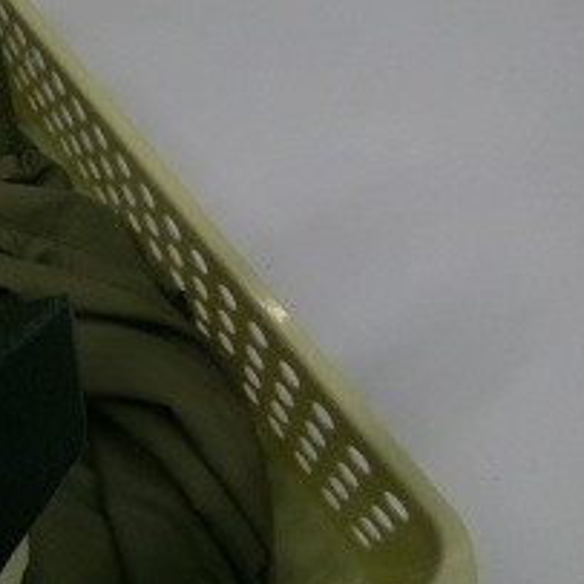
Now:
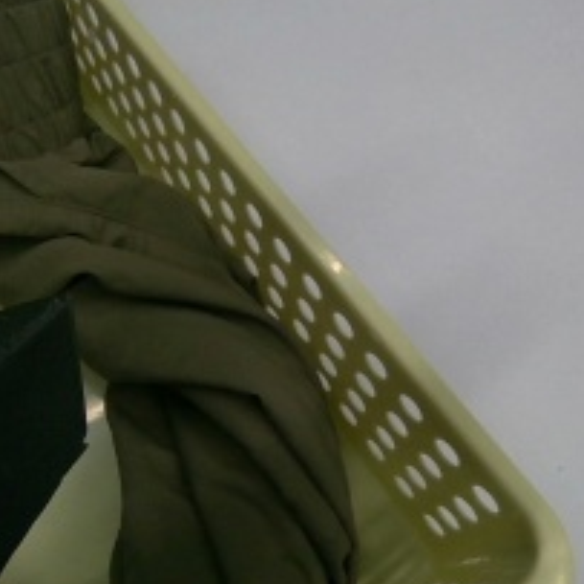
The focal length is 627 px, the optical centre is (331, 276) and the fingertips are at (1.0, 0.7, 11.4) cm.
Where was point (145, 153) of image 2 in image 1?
[79, 171]
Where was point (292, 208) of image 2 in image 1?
[206, 219]
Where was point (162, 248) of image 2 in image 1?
[86, 263]
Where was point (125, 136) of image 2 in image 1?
[61, 155]
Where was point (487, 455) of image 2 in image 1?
[394, 462]
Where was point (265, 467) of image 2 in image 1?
[178, 479]
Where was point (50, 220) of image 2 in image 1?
out of view
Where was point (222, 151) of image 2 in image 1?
[140, 164]
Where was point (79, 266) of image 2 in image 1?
out of view
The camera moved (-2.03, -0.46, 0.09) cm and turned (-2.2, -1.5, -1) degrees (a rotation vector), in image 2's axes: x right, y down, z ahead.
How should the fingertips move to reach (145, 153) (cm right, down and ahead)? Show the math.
In image 1: (79, 171)
Lens distortion: small
Corrected for the turn = (79, 171) rotated by (2.2, 1.5, 1) degrees = (98, 143)
Shift in x = 98 - 145 = -47 px
Pixels from centre = 98 - 331 = -233 px
Depth = (focal length * move right - pixels from centre * move ahead) / shift = (627 * (-2.03) - (-233) * 0.09) / (-47) = (-1272.81 - (-20.97)) / (-47) = -1251.84 / (-47) = 26.6 cm
Right of the camera = (x - centre x) * depth / focal length = (145 - 331) * 26.6 / 627 = -7.9 cm
Down from the camera = (y - centre y) * depth / focal length = (153 - 276) * 26.6 / 627 = -5.2 cm
Offset = (right, down, depth) - fingertips = (-7.9, -5.2, 26.6) - (1.0, 0.7, 11.4) = (-8.9, -5.9, 15.2) cm
Between the fingers? no
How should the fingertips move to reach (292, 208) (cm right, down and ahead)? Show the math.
In image 1: (206, 219)
Lens distortion: small
Corrected for the turn = (206, 219) rotated by (2.2, 1.5, 1) degrees = (224, 193)
Shift in x = 224 - 292 = -68 px
Pixels from centre = 224 - 331 = -107 px
Depth = (focal length * move right - pixels from centre * move ahead) / shift = (627 * (-2.03) - (-107) * 0.09) / (-68) = (-1272.81 - (-9.63)) / (-68) = -1263.18 / (-68) = 18.6 cm
Right of the camera = (x - centre x) * depth / focal length = (292 - 331) * 18.6 / 627 = -1.2 cm
Down from the camera = (y - centre y) * depth / focal length = (208 - 276) * 18.6 / 627 = -2.0 cm
Offset = (right, down, depth) - fingertips = (-1.2, -2.0, 18.6) - (1.0, 0.7, 11.4) = (-2.2, -2.7, 7.2) cm
Between the fingers? no
